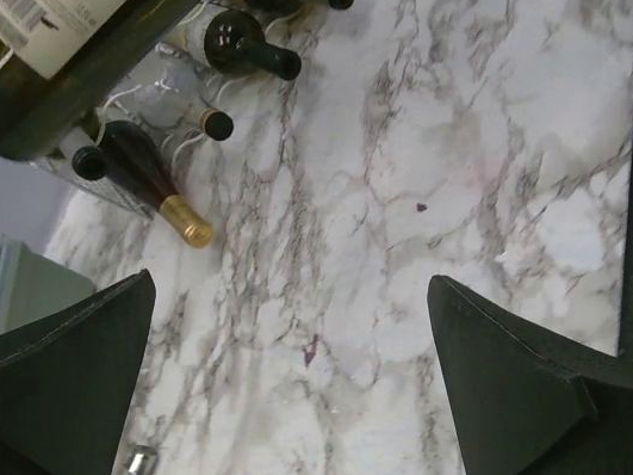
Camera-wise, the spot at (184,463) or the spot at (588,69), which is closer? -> the spot at (588,69)
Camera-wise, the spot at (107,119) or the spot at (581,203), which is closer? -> the spot at (581,203)
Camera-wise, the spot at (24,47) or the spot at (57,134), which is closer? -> the spot at (24,47)
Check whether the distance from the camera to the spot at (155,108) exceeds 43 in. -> nope
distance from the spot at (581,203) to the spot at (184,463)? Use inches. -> ~15.0 in
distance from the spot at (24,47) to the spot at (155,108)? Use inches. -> ~12.6 in
